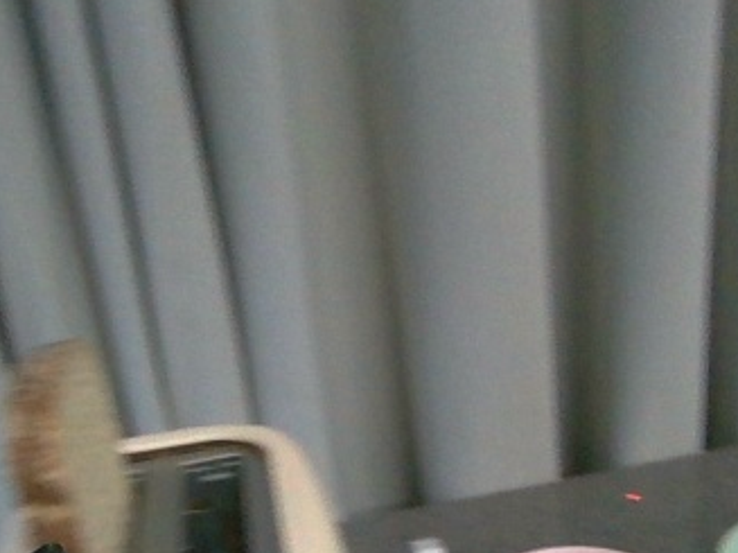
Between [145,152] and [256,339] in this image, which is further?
[256,339]

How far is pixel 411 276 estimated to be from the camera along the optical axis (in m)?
0.584

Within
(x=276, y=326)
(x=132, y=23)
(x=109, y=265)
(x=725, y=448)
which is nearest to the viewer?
(x=132, y=23)

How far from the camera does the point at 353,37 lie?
544 mm

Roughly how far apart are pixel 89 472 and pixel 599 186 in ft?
1.315

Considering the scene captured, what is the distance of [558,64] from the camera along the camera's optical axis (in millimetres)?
567

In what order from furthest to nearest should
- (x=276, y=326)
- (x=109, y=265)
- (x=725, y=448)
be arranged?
(x=725, y=448) > (x=276, y=326) > (x=109, y=265)

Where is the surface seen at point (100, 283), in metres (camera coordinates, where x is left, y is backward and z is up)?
(0.156, -0.524, -0.004)

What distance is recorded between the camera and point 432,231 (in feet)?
1.851

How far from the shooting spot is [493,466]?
61.8 cm

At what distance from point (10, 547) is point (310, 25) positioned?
33.9 cm

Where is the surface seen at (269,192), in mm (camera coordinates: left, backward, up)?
(57, -526, 47)

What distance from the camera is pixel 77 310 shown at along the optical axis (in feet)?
1.739

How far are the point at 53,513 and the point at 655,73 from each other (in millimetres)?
432

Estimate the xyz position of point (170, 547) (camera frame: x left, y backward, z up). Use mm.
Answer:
(71, -315, -97)

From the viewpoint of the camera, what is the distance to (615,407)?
63.7cm

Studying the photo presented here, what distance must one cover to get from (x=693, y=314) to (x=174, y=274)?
0.343 metres

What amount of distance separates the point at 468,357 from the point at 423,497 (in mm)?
125

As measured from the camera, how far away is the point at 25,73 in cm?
48.5

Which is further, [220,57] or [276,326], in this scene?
[276,326]

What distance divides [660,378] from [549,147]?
0.586 feet

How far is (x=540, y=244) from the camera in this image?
577 millimetres
